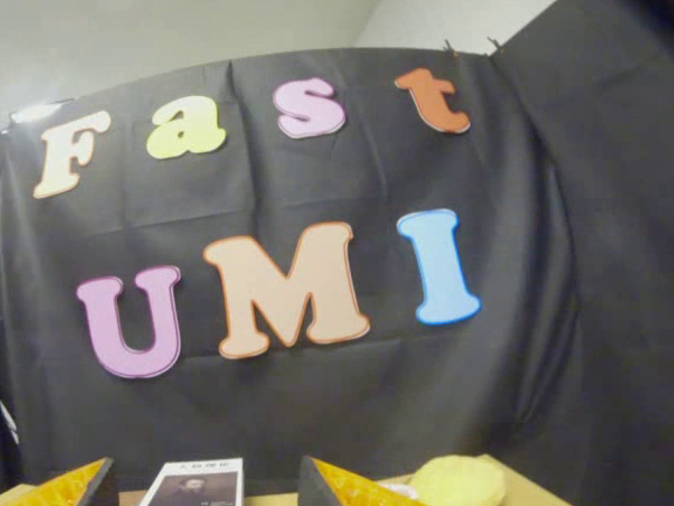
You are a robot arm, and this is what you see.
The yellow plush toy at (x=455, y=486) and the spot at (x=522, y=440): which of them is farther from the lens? spot at (x=522, y=440)
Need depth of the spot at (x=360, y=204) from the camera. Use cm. 99.3
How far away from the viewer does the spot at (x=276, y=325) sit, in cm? 90.0
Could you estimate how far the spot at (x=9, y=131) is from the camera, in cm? 97.4
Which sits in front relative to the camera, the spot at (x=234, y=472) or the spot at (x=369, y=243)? spot at (x=234, y=472)
